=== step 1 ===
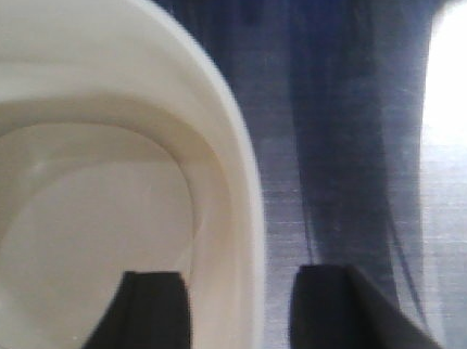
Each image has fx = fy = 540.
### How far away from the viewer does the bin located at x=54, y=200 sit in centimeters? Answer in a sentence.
The camera's distance to the bin located at x=54, y=200 comes out to 21.3 cm.

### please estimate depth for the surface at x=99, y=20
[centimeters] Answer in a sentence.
The estimated depth of the surface at x=99, y=20 from the camera is 14.4 cm.

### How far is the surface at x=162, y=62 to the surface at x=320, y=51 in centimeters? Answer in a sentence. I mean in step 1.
The actual distance between the surface at x=162, y=62 and the surface at x=320, y=51 is close to 8.0 cm.

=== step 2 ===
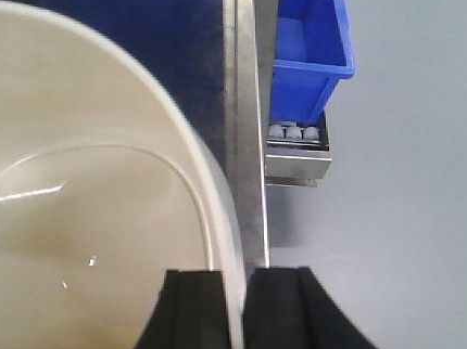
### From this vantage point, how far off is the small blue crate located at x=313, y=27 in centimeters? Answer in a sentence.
The camera's distance to the small blue crate located at x=313, y=27 comes out to 123.1 cm.

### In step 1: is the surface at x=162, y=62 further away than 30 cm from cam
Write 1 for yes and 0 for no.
0

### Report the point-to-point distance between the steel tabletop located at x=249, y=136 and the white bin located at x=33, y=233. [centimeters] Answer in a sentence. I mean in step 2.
The straight-line distance between the steel tabletop located at x=249, y=136 and the white bin located at x=33, y=233 is 17.8 cm.

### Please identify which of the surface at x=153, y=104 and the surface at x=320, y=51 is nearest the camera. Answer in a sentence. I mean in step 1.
Depth-wise, of the surface at x=153, y=104 and the surface at x=320, y=51, the nearer is the surface at x=153, y=104.

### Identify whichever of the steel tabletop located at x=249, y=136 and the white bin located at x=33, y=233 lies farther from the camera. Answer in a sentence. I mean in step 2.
Of the steel tabletop located at x=249, y=136 and the white bin located at x=33, y=233, the one farther from the camera is the steel tabletop.

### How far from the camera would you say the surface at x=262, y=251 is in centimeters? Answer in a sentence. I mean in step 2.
Along the camera's viewing axis, the surface at x=262, y=251 is 29.6 cm out.

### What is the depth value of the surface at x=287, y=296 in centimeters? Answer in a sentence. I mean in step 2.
Looking through the camera, the surface at x=287, y=296 is about 10.2 cm away.

